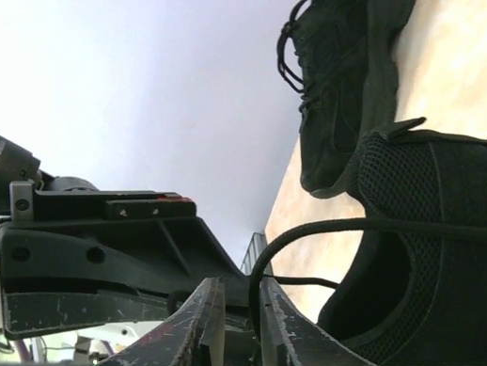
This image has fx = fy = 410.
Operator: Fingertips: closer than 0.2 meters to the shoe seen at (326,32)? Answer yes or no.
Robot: no
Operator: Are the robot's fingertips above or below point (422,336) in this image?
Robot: above
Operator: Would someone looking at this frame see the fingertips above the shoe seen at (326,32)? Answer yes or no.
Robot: no
